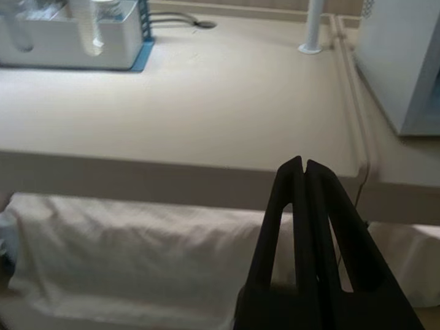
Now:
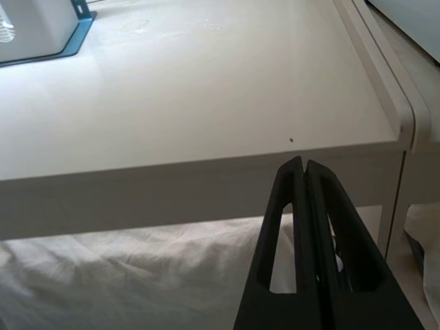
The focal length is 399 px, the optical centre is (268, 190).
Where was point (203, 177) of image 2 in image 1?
[228, 178]
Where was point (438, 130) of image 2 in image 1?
[384, 174]
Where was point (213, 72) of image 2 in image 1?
[242, 106]
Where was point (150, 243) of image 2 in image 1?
[166, 221]
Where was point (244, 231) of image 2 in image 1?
[241, 224]
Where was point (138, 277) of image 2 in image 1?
[152, 246]
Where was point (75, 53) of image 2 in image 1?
[140, 71]
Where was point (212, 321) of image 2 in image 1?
[202, 290]
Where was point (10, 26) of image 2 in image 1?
[99, 46]
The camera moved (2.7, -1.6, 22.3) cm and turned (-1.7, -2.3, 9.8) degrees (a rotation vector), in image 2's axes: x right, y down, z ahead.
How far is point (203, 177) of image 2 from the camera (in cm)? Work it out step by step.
In image 1: (228, 178)
Lens distortion: small
Corrected for the turn = (228, 178) rotated by (1.7, 2.3, -9.8) degrees = (242, 172)
Shift in x = 242 − 203 = 39 px
Pixels from centre = 242 − 268 = -26 px
Depth = (focal length × move right − pixels from centre × move ahead) ÷ shift = (399 × 2.7 − (-26) × 22.3) ÷ 39 = (1077.3 − (-579.8)) ÷ 39 = 1657.1 ÷ 39 = 42.5 cm
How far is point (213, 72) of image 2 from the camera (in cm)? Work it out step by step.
In image 1: (242, 106)
Lens distortion: small
Corrected for the turn = (242, 106) rotated by (1.7, 2.3, -9.8) degrees = (243, 98)
Shift in x = 243 − 213 = 30 px
Pixels from centre = 243 − 268 = -25 px
Depth = (focal length × move right − pixels from centre × move ahead) ÷ shift = (399 × 2.7 − (-25) × 22.3) ÷ 30 = (1077.3 − (-557.5)) ÷ 30 = 1634.8 ÷ 30 = 54.5 cm
